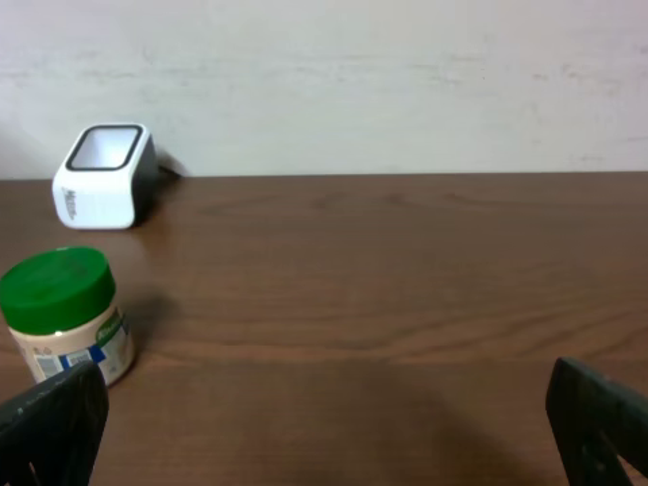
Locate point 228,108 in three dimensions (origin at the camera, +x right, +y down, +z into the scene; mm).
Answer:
(-122, -173, 561)

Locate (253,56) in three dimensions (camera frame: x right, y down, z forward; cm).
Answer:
(-8.6, -22.7, 52.9)

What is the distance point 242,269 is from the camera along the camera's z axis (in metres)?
0.42

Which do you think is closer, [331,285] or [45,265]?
[45,265]

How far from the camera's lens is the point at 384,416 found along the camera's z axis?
27.5 centimetres

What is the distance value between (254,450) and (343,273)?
0.615ft

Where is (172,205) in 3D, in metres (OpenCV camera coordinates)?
(-0.185, -0.045, 0.533)

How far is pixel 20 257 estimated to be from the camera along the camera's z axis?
43.9 cm

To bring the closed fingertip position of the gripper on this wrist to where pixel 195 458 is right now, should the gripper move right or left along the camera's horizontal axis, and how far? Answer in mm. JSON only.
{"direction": "left", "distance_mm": 74}

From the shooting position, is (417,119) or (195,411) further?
(417,119)

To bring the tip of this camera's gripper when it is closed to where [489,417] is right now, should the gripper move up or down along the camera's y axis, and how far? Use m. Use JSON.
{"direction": "down", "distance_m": 0.075}

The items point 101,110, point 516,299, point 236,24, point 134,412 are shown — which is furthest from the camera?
point 101,110

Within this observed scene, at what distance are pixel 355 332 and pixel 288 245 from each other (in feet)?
0.47

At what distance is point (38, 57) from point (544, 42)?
0.61 m

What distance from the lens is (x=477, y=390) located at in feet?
0.96

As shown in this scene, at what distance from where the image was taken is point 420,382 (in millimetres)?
298

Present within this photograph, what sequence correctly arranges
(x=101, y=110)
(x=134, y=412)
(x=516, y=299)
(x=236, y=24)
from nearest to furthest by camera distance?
(x=134, y=412) → (x=516, y=299) → (x=236, y=24) → (x=101, y=110)

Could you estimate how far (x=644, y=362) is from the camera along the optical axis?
0.31m

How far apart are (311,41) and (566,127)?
350 mm

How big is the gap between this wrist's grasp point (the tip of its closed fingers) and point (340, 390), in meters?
0.21

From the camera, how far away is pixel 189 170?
1.982 ft

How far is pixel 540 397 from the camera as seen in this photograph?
0.936ft

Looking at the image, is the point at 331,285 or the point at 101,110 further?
the point at 101,110

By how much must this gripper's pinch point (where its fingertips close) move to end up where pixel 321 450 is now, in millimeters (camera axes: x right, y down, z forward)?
(0, 87, 162)

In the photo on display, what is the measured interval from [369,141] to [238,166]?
182 millimetres

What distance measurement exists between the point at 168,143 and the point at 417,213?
342 millimetres

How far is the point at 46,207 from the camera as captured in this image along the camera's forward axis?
0.53 m
